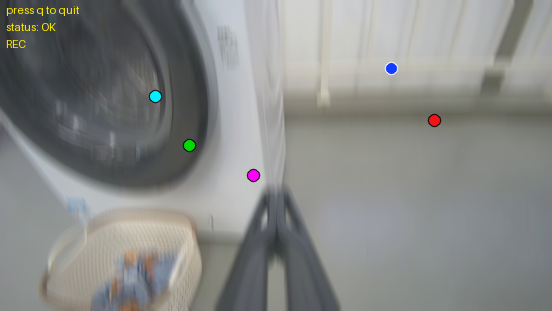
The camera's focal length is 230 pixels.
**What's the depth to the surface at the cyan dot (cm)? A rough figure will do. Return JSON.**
{"value_cm": 43}

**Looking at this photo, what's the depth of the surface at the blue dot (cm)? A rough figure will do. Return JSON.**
{"value_cm": 107}

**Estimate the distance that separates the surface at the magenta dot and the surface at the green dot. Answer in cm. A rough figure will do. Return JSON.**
{"value_cm": 14}

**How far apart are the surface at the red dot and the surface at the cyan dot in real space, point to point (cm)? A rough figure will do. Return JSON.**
{"value_cm": 114}

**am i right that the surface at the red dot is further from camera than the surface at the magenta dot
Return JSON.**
{"value": true}

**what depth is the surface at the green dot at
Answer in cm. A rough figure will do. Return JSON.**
{"value_cm": 37}

